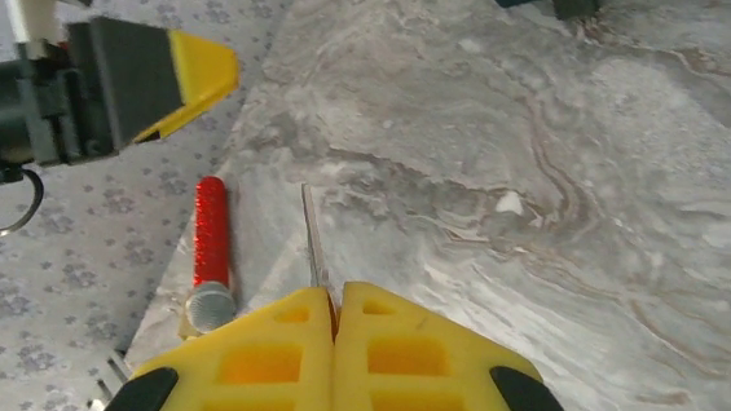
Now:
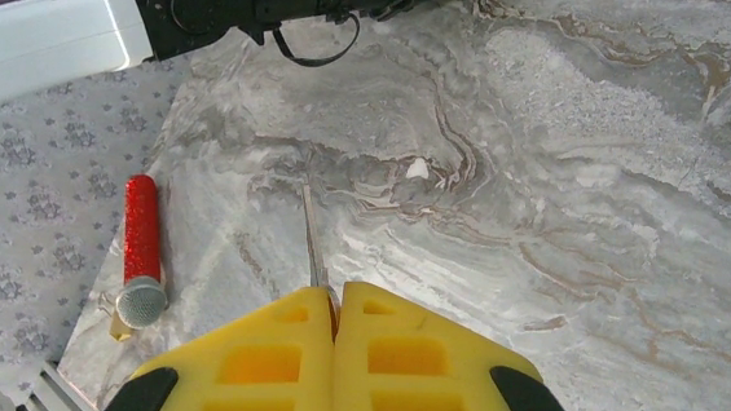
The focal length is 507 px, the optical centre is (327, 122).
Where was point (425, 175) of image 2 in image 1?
[518, 210]
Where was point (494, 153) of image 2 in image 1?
[601, 195]
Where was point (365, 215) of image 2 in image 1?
[449, 246]
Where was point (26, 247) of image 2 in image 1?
[100, 239]
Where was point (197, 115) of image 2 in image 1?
[268, 120]
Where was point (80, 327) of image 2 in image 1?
[147, 321]
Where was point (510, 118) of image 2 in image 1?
[620, 158]
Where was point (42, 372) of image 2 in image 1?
[109, 360]
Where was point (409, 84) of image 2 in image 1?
[501, 109]
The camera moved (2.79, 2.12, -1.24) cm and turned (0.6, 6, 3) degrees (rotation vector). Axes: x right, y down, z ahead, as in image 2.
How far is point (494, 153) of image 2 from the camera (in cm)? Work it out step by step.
In image 1: (601, 195)
Lens distortion: small
Without the rotation = (601, 195) rotated by (-0.6, -6, -3) degrees = (540, 184)
Parallax in x = 540 - 494 = 46 px
Pixels from centre = 540 - 327 = 213 px
Depth = (focal length · move right - pixels from centre · move ahead) / parallax = (507 · 2.79 - 213 · (-1.24)) / 46 = (1414.53 - (-264.12)) / 46 = 1678.65 / 46 = 36.5 cm
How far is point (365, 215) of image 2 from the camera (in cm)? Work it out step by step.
In image 1: (449, 246)
Lens distortion: small
Without the rotation = (449, 246) rotated by (-0.6, -6, -3) degrees = (401, 244)
Parallax in x = 401 - 365 = 36 px
Pixels from centre = 401 - 327 = 74 px
Depth = (focal length · move right - pixels from centre · move ahead) / parallax = (507 · 2.79 - 74 · (-1.24)) / 36 = (1414.53 - (-91.76)) / 36 = 1506.29 / 36 = 41.8 cm
